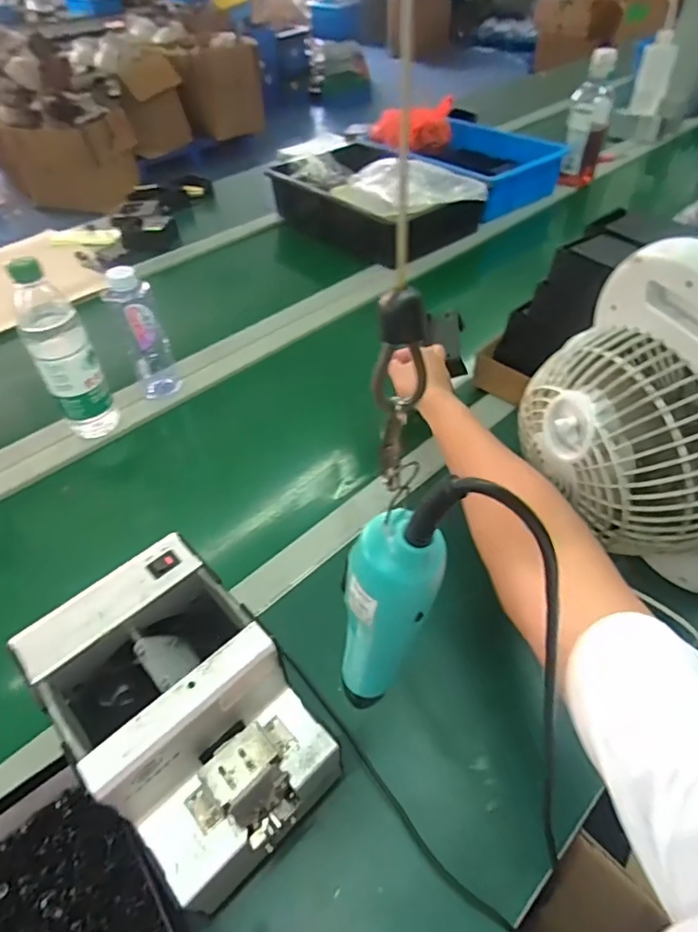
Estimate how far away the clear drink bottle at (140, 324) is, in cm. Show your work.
Edges: (116, 266), (163, 396)
Actual size ≈ 18.2 cm
Size in pixels = sqrt((163 - 116)^2 + (396 - 266)^2) = 138 px
Focal length ≈ 530 px
Depth = focal length * actual size / size in pixels = 530 * 18.2 / 138 = 69.9 cm
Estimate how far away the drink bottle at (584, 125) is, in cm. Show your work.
Edges: (601, 47), (577, 187)
Actual size ≈ 30.8 cm
Size in pixels = sqrt((601 - 577)^2 + (187 - 47)^2) = 142 px
Depth = focal length * actual size / size in pixels = 530 * 30.8 / 142 = 115.0 cm
